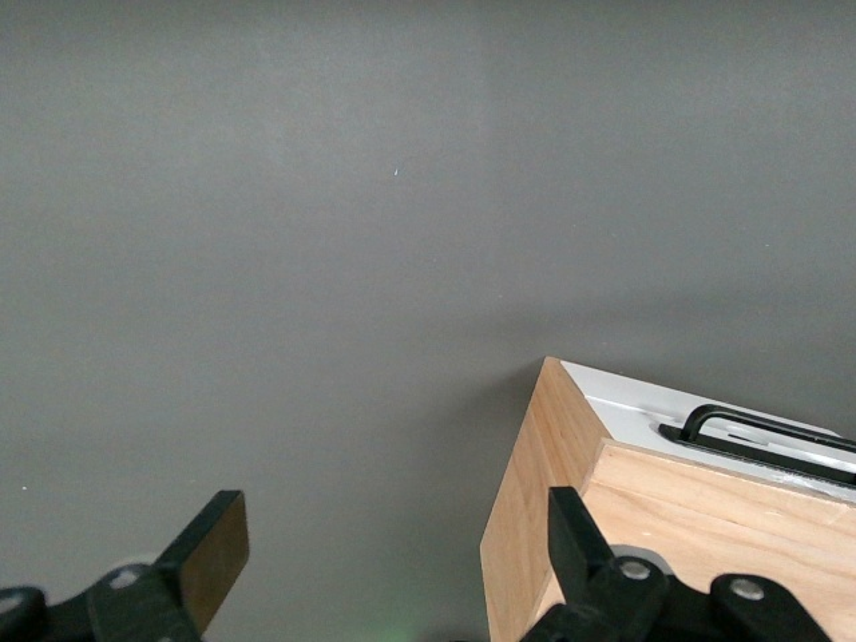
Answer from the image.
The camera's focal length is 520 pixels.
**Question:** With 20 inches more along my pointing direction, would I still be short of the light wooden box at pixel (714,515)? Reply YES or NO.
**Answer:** NO

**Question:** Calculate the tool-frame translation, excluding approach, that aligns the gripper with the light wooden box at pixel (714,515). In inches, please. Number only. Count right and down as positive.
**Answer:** +8.6, +3.8

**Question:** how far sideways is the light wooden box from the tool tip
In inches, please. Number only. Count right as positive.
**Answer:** +8.6

